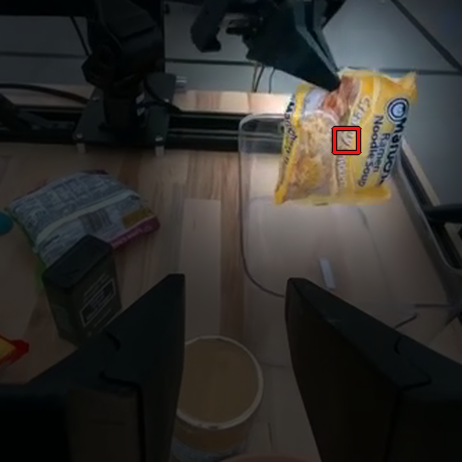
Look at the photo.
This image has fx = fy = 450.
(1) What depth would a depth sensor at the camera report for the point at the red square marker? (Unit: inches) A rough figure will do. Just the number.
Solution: 15
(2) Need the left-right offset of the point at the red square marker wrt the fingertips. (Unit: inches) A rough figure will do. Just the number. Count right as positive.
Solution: 5
